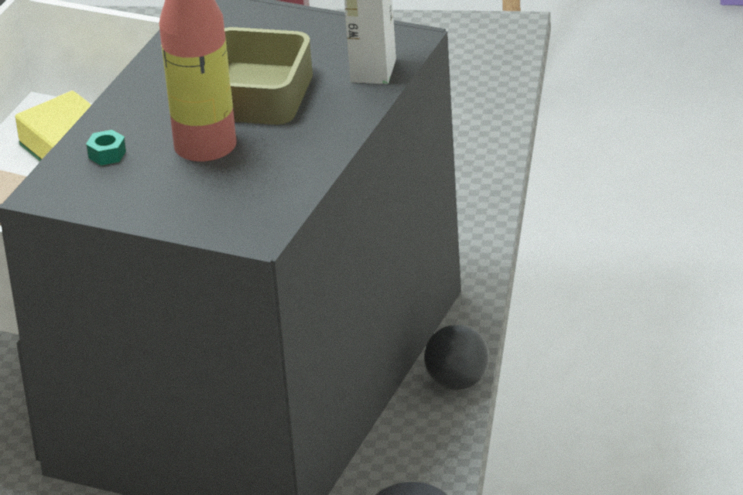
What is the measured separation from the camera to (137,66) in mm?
2832

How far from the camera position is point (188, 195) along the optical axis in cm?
263.9

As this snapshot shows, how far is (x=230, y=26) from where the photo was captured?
113.57 inches

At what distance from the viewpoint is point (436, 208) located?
2.918 m

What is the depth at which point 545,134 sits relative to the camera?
4384 mm

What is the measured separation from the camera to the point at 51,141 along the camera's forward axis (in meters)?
2.946

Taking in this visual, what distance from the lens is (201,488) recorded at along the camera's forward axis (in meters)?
2.746

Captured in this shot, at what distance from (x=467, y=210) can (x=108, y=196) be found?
0.627m

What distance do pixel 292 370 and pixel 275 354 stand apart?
3.3cm

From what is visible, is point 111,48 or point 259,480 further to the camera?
point 111,48

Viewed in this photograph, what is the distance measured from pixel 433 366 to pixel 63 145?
0.446 metres

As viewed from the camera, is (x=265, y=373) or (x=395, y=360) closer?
(x=265, y=373)

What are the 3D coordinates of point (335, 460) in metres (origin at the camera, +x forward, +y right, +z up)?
(2.779, -0.035, -0.209)

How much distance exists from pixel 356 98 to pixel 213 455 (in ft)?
1.224

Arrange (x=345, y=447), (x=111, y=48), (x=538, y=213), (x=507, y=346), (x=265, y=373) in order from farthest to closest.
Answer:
(x=538, y=213) > (x=507, y=346) > (x=111, y=48) > (x=345, y=447) > (x=265, y=373)

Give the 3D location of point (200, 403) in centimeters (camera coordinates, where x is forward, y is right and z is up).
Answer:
(268.0, -16.1, -14.8)

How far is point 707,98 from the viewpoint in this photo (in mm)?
4438
